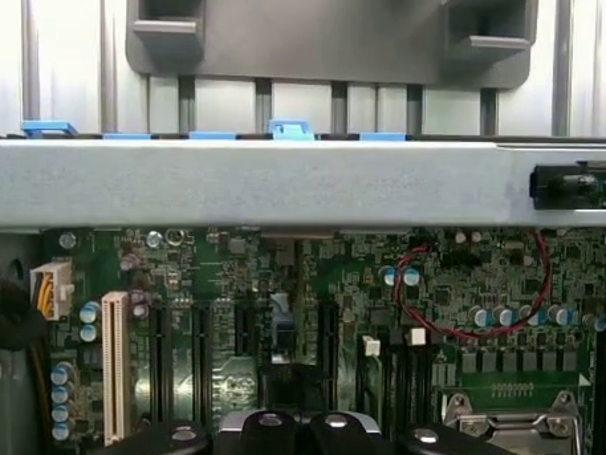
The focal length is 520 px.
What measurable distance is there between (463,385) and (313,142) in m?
0.21

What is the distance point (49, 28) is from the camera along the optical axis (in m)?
0.26

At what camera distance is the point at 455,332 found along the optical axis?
266mm

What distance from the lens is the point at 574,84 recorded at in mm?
287

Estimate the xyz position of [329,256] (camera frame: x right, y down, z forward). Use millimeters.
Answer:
(13, 14, 258)

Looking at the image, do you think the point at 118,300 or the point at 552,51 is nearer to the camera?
the point at 118,300

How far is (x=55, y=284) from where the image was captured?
0.22 meters

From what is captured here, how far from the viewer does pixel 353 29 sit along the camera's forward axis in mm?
266

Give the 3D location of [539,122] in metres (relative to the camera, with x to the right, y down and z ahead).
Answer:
(0.126, -0.056, 0.286)

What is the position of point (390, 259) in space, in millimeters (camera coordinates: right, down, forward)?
(43, 16, 261)

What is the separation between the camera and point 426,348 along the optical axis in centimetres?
25.8

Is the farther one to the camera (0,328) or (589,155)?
(0,328)

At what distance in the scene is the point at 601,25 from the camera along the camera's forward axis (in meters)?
0.29

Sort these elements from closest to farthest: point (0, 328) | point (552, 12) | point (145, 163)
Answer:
point (145, 163)
point (0, 328)
point (552, 12)

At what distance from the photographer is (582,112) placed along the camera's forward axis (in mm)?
289

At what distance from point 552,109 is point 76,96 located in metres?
0.25

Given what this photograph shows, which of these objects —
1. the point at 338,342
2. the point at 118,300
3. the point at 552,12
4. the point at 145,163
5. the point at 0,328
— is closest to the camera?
the point at 145,163

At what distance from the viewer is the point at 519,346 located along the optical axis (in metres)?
0.27

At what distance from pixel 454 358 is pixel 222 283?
4.82 inches

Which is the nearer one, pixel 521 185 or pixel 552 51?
pixel 521 185

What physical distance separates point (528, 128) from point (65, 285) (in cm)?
24.9

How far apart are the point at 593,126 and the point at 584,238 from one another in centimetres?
6.5

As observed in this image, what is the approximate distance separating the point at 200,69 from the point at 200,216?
181 millimetres
